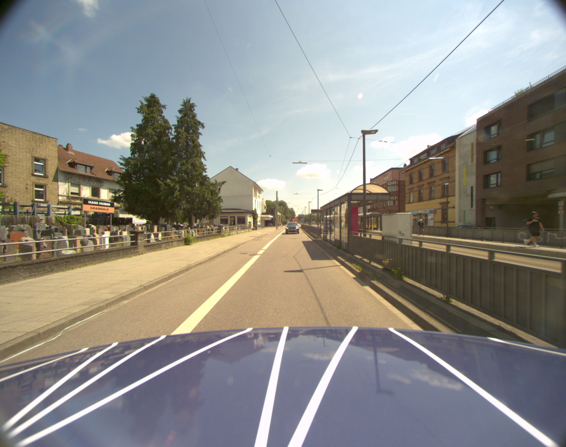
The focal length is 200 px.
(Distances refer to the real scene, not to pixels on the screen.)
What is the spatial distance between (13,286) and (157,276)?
2.85 metres

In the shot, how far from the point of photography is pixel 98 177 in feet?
100

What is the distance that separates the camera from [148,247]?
9415 millimetres

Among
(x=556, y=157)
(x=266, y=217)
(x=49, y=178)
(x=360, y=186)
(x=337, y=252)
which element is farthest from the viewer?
(x=266, y=217)

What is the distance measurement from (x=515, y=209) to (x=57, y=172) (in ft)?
188

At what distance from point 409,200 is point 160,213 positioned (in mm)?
43128

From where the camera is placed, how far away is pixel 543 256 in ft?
29.2

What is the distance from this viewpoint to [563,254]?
27.0 ft

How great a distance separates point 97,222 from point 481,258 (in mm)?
30535

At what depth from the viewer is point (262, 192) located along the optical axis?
180ft

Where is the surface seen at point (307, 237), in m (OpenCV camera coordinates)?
(2.33, 1.37, 19.71)

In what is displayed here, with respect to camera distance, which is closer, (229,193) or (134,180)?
(134,180)

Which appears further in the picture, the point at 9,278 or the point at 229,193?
the point at 229,193

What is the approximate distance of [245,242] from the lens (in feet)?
53.6

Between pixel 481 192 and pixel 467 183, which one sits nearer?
pixel 481 192

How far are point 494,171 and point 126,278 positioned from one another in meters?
34.5

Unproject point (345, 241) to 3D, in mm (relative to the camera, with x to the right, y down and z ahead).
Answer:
(2906, 829, 9471)

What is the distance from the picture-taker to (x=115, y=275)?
625cm

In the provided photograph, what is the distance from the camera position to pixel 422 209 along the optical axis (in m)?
36.8

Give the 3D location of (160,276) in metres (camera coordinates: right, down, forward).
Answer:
(-3.69, 1.60, 6.20)

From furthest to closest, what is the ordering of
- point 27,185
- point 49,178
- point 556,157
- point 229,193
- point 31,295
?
point 229,193
point 49,178
point 27,185
point 556,157
point 31,295

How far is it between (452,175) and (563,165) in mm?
12552

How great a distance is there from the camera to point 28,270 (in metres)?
5.18
